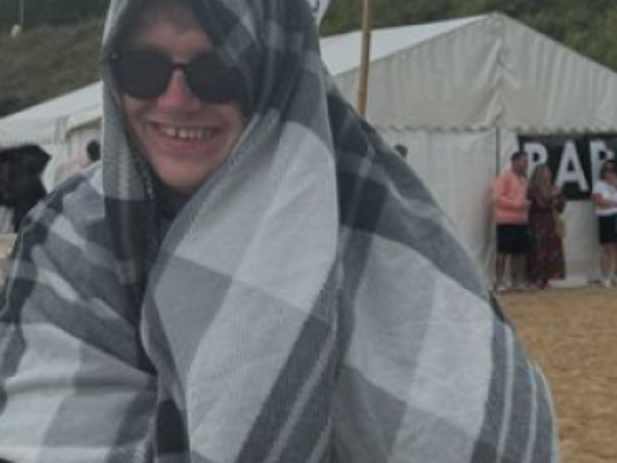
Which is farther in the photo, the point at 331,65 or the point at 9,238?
the point at 331,65

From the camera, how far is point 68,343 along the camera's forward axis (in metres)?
1.22

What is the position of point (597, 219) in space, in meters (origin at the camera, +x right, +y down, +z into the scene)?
(3.18, -0.14, 13.11)

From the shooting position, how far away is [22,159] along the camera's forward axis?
12242 millimetres

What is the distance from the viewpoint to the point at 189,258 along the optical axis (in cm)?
114

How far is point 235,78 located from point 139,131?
0.42ft

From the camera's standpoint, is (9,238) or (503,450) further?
(9,238)

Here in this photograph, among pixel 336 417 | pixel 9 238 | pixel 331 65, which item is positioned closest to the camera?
pixel 336 417

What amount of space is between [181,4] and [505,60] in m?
11.7

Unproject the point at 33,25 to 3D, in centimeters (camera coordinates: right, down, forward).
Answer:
(-1783, -1337, 7738)

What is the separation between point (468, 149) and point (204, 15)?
11.5m

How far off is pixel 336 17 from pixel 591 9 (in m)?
13.3

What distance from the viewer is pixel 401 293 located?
1186 millimetres

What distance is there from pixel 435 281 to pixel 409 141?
35.9 feet

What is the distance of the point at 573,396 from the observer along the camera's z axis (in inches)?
284

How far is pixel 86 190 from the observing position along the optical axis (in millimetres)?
1328

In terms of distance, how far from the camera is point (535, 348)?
9034mm

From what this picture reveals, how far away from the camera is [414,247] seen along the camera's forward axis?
48.0 inches

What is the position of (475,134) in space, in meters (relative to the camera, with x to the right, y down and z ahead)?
(1.76, -1.02, 12.59)

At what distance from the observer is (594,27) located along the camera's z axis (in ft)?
119

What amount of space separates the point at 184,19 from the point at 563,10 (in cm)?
3885

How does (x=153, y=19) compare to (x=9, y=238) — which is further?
(x=9, y=238)

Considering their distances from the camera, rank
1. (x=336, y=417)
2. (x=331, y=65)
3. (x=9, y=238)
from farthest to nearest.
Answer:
(x=331, y=65) → (x=9, y=238) → (x=336, y=417)
